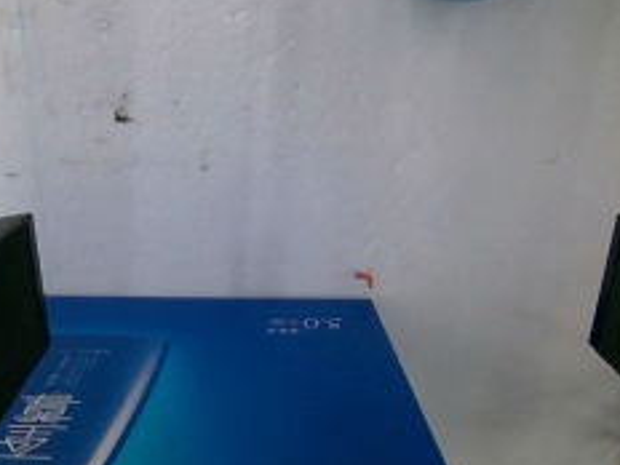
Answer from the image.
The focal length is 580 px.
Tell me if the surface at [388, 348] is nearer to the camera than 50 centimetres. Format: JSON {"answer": true}
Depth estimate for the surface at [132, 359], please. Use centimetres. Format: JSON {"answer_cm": 21.7}
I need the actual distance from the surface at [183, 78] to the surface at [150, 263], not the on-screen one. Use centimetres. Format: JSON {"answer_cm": 8.7}
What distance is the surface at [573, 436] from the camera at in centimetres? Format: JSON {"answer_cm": 32.2}
